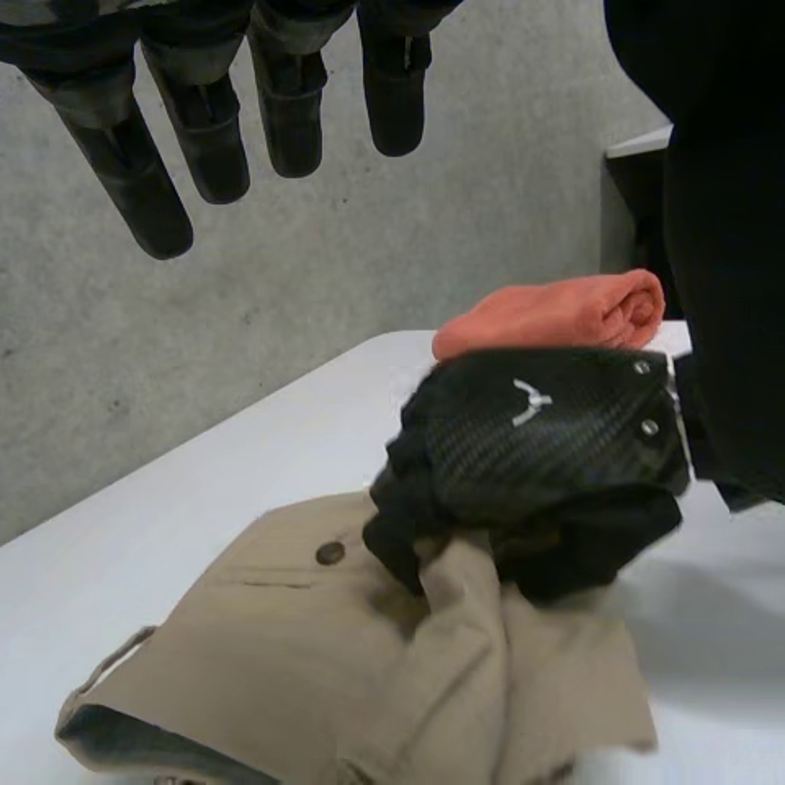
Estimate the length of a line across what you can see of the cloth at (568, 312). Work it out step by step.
Actual size: about 23.3 cm
Edge pixels: (453, 320), (665, 307)
Size in the image = sqrt((665 - 453)^2 + (320 - 307)^2) = 212 px
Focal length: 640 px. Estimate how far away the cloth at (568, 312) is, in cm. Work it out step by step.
Depth = focal length * actual size / size in the image = 640 * 23.3 / 212 = 70.3 cm
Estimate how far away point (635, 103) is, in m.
1.833
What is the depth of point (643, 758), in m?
0.265
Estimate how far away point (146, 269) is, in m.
0.719
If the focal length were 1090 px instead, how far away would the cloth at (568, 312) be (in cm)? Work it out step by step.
Depth = focal length * actual size / size in the image = 1090 * 23.3 / 212 = 119.8 cm
